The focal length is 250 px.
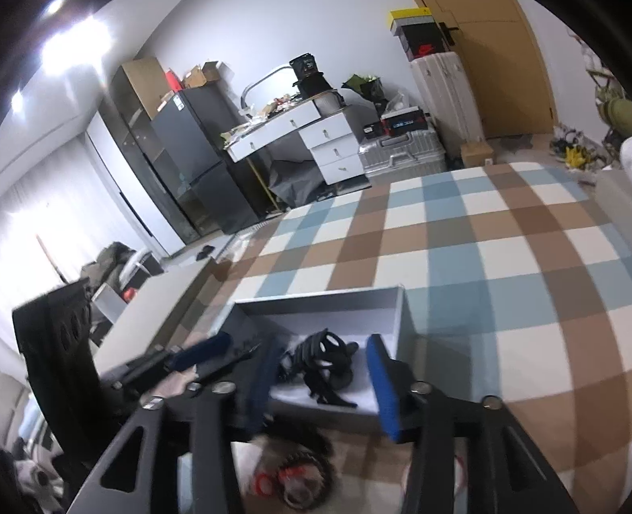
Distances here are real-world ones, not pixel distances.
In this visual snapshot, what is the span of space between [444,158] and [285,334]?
1353mm

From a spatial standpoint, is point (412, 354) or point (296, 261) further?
point (296, 261)

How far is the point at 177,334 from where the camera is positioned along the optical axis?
14.81 inches

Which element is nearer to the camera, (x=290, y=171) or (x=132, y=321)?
(x=132, y=321)

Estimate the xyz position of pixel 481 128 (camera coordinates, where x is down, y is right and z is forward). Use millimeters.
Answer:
(-814, 996, 1112)

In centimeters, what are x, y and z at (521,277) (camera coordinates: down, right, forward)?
(1.6, 20.4, 18.3)

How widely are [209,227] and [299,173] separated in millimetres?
1230

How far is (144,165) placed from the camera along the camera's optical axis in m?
2.13

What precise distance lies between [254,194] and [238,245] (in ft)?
5.44

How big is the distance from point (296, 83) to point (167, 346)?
66.34 inches

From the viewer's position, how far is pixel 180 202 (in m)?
2.40

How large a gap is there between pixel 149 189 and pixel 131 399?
300.3 cm

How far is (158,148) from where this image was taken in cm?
196.9

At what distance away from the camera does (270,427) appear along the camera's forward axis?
0.578 ft

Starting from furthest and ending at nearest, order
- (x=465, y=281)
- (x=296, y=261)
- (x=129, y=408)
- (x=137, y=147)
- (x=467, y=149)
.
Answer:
(x=137, y=147) > (x=467, y=149) > (x=296, y=261) > (x=465, y=281) > (x=129, y=408)

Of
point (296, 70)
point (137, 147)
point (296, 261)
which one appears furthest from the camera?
point (137, 147)

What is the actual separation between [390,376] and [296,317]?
0.555ft

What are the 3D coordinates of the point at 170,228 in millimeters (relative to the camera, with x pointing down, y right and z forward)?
(-383, -1791, 2678)

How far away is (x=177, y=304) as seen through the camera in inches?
15.79

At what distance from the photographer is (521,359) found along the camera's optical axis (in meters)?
0.13

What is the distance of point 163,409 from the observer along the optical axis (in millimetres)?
59

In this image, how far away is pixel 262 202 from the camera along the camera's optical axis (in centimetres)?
216.4
